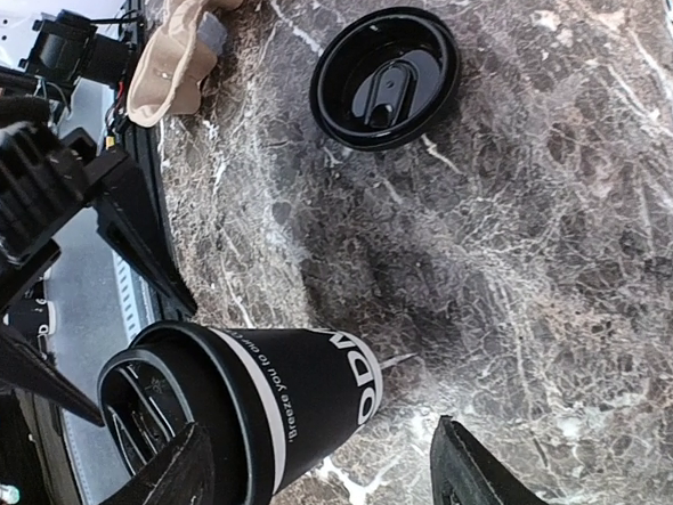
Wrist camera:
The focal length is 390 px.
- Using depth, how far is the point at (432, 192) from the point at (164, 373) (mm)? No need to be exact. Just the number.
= 151
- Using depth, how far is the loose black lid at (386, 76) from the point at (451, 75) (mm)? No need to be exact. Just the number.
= 50
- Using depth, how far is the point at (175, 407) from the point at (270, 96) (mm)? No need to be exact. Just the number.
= 228
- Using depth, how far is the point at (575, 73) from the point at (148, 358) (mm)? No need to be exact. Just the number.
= 222
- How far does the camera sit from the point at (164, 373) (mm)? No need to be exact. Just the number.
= 115
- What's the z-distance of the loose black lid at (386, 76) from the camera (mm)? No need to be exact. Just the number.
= 207
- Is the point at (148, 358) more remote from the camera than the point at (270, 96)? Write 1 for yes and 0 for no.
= 0
